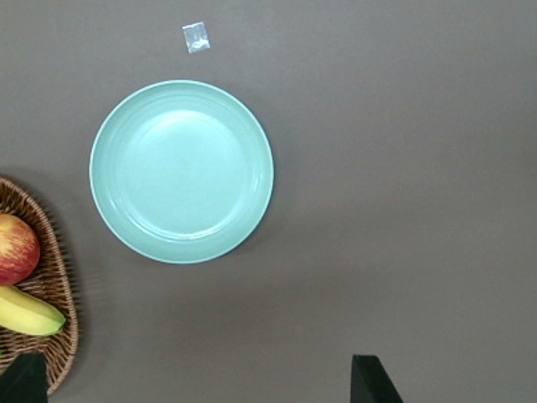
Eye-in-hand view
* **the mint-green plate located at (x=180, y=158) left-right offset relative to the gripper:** 4.8 centimetres to the left
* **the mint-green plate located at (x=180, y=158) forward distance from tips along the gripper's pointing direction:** 40.9 centimetres
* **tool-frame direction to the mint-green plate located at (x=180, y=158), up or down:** up
